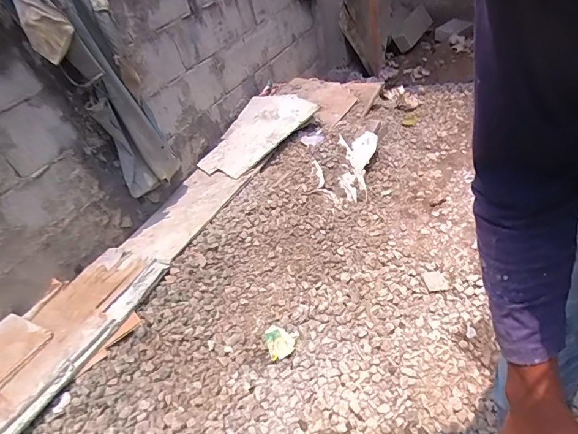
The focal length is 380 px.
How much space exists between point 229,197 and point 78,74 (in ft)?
2.184

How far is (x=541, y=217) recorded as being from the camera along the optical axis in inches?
13.23

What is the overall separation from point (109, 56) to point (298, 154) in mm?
800

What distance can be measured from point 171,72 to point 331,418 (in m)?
1.470

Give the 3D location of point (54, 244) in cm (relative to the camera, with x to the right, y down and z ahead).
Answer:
(-80.9, 9.7, 137.3)

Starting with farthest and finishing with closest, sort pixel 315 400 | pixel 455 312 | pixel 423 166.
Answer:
pixel 423 166 > pixel 455 312 > pixel 315 400

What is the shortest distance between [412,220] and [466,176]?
14.22 inches

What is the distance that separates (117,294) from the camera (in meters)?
1.262

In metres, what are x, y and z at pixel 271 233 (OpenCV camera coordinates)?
(-0.062, 0.063, 1.427)

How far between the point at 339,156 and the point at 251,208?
46.1cm

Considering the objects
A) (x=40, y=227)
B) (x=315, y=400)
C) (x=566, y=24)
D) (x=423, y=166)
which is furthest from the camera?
(x=423, y=166)

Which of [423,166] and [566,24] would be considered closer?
[566,24]

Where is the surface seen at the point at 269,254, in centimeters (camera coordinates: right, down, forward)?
(-6.9, 13.5, 137.7)

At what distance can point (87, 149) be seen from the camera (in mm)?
1412

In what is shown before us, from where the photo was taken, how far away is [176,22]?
1.655 m

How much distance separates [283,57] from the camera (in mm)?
2296

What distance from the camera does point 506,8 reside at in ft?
0.831

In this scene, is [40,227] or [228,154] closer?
[40,227]

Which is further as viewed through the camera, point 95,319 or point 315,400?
point 95,319

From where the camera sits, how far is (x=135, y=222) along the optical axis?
5.362 ft

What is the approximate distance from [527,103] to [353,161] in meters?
1.397

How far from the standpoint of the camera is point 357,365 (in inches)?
42.07

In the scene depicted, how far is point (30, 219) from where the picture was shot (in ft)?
4.274
